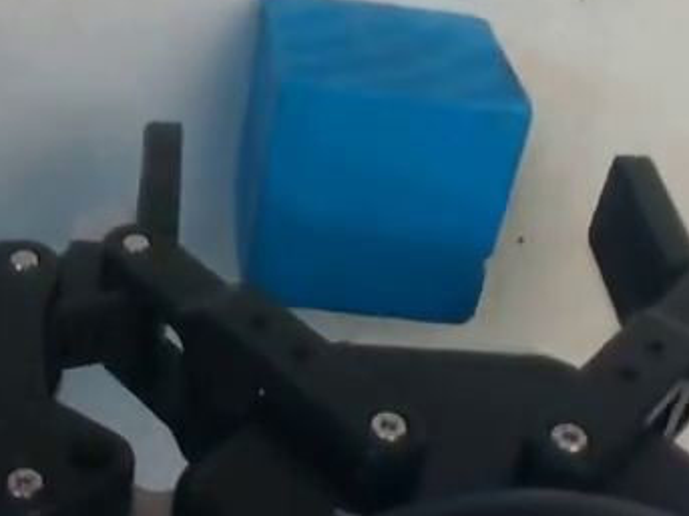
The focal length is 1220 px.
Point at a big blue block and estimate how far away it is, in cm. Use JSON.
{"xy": [388, 111], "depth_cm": 22.7}
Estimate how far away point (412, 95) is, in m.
0.227
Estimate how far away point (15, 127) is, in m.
0.281
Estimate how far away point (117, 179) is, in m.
0.289
